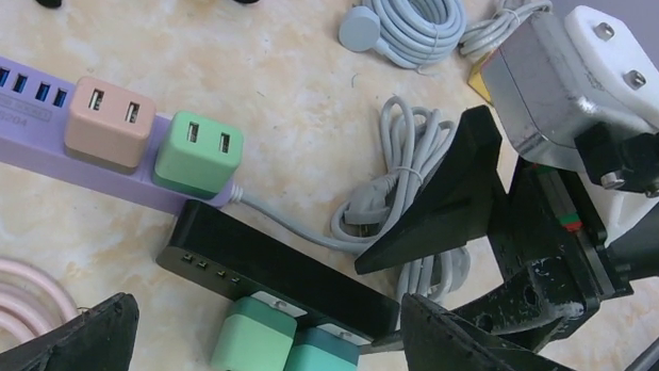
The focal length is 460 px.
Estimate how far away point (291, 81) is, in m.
0.387
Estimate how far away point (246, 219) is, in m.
0.329
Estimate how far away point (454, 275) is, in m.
0.335
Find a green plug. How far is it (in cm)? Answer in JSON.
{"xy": [198, 159], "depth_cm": 24.4}
